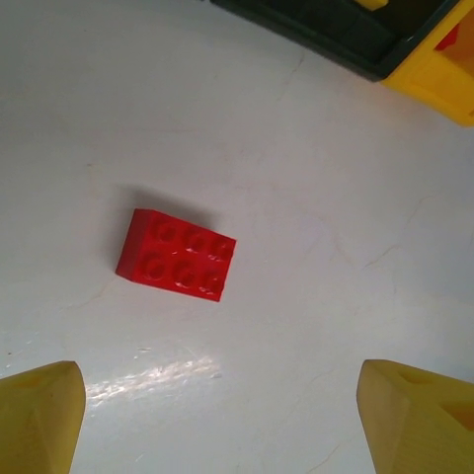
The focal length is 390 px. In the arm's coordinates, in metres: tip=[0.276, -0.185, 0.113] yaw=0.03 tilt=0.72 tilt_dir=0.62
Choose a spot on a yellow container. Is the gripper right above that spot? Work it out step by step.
Yellow container: pixel (466, 81)
Spot straight below the gripper: (92, 304)
Offset right in the image ≈ 0.235 m
Offset up in the image ≈ 0.123 m
Image right, in the arm's axes = (cos(yaw), sin(yaw)) = (cos(0.03), sin(0.03)) = (1.000, 0.030)
Image up, in the arm's axes = (-sin(yaw), cos(yaw)) = (-0.030, 1.000)
Move = offset right × image right + offset up × image up = 0.235 × (1.000, 0.030) + 0.123 × (-0.030, 1.000) = (0.231, 0.130) m
Goal = tip + move = (0.276, -0.185) + (0.231, 0.130) = (0.507, -0.055) m
Length of the move = √(0.231² + 0.130²) = 0.265 m
Lined up (within 0.02 m)? 0.265 ≥ 0.02, so no
